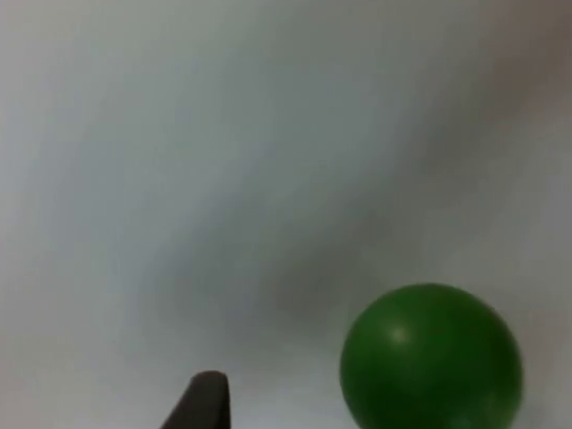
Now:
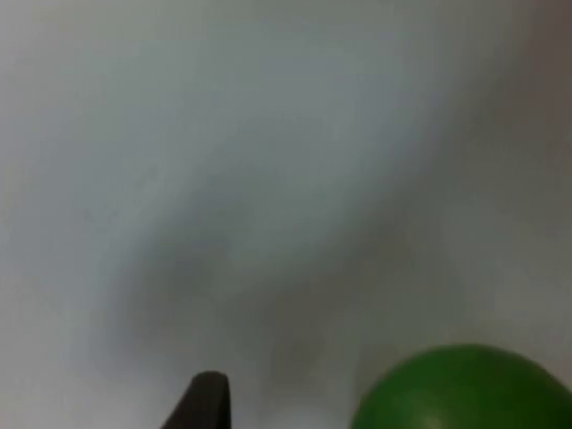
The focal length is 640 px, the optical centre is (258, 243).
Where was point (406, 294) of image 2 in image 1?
[383, 259]
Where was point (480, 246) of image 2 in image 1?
[436, 226]
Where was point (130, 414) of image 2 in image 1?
[180, 342]
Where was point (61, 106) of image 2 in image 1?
[142, 120]
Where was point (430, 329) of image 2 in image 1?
[400, 285]
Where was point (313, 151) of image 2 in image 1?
[318, 156]
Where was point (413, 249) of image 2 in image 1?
[388, 227]
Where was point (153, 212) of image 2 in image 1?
[203, 195]
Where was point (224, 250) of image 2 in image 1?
[253, 223]
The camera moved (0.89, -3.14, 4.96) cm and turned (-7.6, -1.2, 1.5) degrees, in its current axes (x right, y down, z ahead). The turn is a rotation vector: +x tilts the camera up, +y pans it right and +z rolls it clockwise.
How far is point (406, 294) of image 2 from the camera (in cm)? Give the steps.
Match in image 1: (383, 259)
Lens distortion: small
Without the rotation = (383, 259) rotated by (7.6, 1.2, -1.5) degrees = (397, 170)
Parallax in y = 170 - 294 = -124 px
Pixels from centre = 170 - 243 = -73 px
Depth = (focal length × move down - pixels from centre × move ahead) / parallax = (640 × (-3.14) - (-73) × 4.96) / (-124) = (-2009.6 - (-362.08)) / (-124) = -1647.52 / (-124) = 13.3 cm
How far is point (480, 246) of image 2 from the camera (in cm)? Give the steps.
Match in image 1: (436, 226)
Lens distortion: small
Without the rotation = (436, 226) rotated by (7.6, 1.2, -1.5) degrees = (451, 135)
Parallax in y = 135 - 246 = -111 px
Pixels from centre = 135 - 243 = -108 px
Depth = (focal length × move down - pixels from centre × move ahead) / parallax = (640 × (-3.14) - (-108) × 4.96) / (-111) = (-2009.6 - (-535.68)) / (-111) = -1473.92 / (-111) = 13.3 cm
